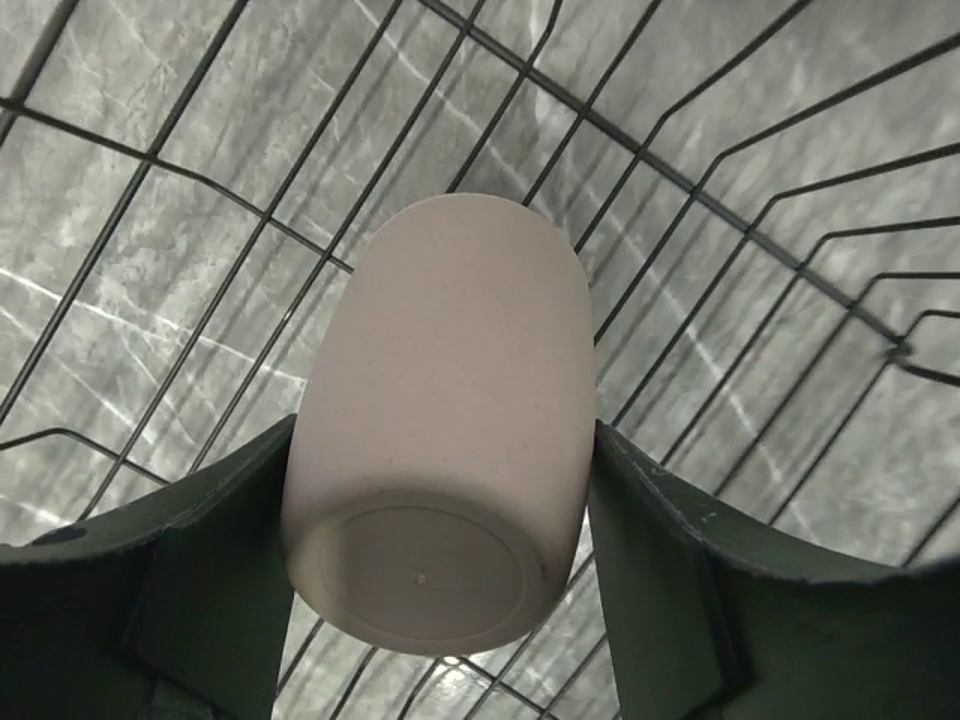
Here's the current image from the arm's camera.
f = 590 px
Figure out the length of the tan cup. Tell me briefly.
Approximately 115mm.

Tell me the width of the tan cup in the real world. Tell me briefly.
60mm wide.

